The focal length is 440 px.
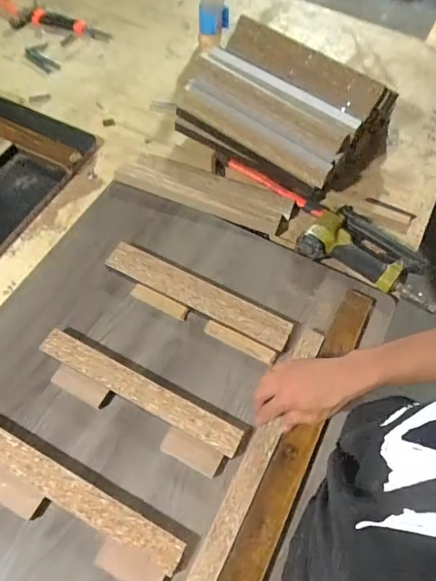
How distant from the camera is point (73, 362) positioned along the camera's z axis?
0.620 m

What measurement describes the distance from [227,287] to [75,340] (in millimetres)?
250

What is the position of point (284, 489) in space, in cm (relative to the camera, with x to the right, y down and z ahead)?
(8.6, 25.6, 56.0)

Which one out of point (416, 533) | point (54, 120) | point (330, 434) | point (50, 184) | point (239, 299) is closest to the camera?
point (416, 533)

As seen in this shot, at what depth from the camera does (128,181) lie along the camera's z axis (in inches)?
32.18

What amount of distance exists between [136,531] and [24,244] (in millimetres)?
499

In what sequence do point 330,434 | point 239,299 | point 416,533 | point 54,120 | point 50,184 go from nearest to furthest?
point 416,533, point 330,434, point 239,299, point 50,184, point 54,120

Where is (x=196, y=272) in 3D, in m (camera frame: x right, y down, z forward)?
(-0.036, -0.029, 0.724)

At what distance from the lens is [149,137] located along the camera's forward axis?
3.002ft

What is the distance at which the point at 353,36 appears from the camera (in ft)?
3.910

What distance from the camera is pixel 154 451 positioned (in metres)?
0.589

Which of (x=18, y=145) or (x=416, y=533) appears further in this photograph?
(x=18, y=145)

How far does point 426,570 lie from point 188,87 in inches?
33.18

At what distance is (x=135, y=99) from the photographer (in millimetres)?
970

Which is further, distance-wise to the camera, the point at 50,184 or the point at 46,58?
the point at 46,58

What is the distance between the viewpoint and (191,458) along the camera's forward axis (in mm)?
580

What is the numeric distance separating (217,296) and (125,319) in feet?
0.488

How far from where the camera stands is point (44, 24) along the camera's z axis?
3.278ft

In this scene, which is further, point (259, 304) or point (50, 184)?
point (50, 184)

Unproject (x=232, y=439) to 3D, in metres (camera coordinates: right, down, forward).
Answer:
(0.020, 0.199, 0.579)

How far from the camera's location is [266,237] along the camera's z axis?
0.793m

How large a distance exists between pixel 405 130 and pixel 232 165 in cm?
41.2

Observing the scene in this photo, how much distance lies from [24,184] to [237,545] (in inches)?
26.74
